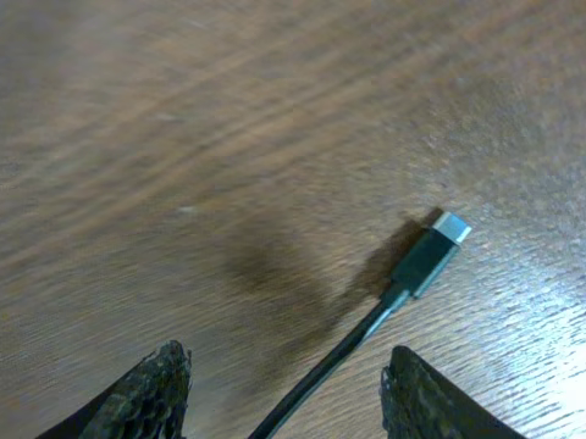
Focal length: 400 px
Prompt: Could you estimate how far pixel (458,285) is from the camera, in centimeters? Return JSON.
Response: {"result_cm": 11.7}

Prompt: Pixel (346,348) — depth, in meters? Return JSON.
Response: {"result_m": 0.115}

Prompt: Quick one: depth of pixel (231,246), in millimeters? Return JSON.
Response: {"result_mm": 120}

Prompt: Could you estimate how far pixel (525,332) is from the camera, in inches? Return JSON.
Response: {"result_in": 4.6}

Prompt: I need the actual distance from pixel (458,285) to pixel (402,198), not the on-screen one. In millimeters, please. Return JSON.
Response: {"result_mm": 31}

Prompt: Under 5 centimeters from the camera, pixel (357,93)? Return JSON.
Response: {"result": false}

